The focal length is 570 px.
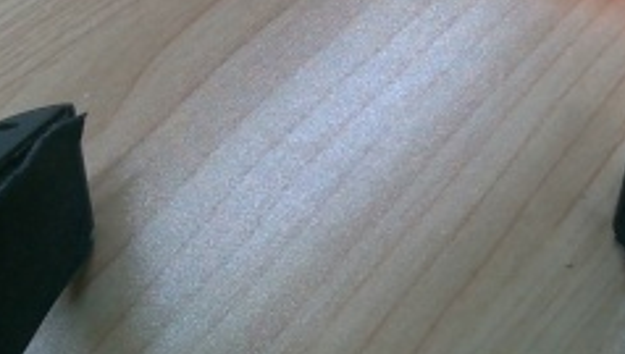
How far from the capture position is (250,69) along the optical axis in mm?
110

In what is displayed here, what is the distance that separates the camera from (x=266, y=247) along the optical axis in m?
0.10

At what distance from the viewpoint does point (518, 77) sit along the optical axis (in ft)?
0.36

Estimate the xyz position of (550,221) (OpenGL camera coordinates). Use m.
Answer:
(0.041, -0.008, -0.099)

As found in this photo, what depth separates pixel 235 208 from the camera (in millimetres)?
100

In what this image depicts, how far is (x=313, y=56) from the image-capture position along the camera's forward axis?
110mm

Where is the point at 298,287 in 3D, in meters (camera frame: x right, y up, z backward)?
(-0.002, -0.018, -0.096)

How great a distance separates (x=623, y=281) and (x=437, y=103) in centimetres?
4.4

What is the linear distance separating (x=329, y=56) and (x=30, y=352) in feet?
0.24

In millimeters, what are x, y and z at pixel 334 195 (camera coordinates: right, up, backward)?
(4, -3, -101)

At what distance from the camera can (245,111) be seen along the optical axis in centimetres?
10.7

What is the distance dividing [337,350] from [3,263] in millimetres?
50

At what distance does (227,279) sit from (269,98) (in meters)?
0.03

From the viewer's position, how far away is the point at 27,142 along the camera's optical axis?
0.243 ft

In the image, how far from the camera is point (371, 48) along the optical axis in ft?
0.36

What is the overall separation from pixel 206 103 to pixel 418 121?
0.04m

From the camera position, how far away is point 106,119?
0.348 feet
